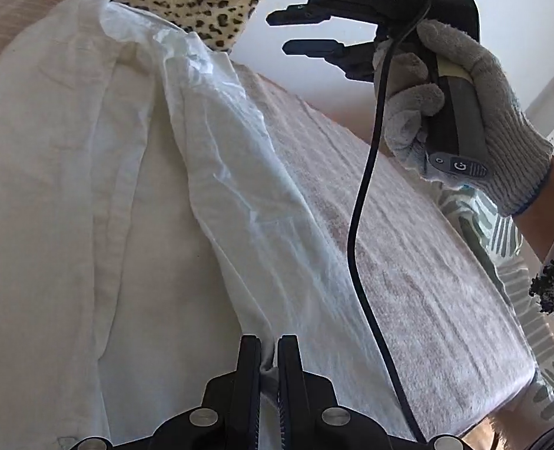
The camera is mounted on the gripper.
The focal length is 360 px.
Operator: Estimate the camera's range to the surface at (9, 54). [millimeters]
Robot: 190
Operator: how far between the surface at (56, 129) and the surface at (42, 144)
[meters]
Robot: 0.019
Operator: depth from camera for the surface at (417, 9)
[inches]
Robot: 8.7
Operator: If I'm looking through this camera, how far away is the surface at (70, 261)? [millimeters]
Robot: 120
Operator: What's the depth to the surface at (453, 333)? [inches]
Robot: 12.7
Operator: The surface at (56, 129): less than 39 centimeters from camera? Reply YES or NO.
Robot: YES
